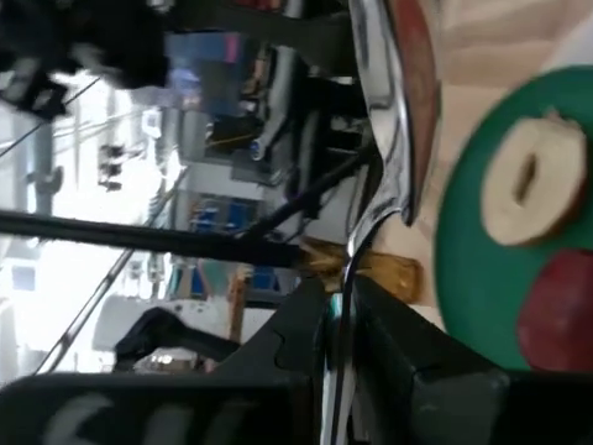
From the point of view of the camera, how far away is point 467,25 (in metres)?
0.514

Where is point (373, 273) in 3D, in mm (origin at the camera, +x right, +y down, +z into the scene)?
(103, 69, 537)

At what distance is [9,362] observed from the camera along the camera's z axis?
3527mm

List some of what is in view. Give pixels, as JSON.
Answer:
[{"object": "metal spoon", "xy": [394, 158]}]

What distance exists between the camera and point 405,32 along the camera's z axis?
0.086 meters

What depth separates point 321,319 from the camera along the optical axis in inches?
3.03

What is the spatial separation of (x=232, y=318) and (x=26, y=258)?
238.9cm

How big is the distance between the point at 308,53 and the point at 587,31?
377 millimetres

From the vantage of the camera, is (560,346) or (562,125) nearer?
(560,346)

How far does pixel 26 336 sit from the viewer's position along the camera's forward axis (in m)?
3.632

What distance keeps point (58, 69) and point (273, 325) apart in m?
0.318

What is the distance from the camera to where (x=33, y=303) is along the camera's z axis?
11.940ft

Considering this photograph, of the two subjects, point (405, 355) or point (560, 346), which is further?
point (560, 346)

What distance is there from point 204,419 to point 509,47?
1.635 ft

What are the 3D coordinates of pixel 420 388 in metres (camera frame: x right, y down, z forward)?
(0.019, 0.025, 0.059)

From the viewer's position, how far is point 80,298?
384.3 centimetres

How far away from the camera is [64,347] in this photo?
3686 mm

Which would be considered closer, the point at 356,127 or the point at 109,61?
the point at 109,61
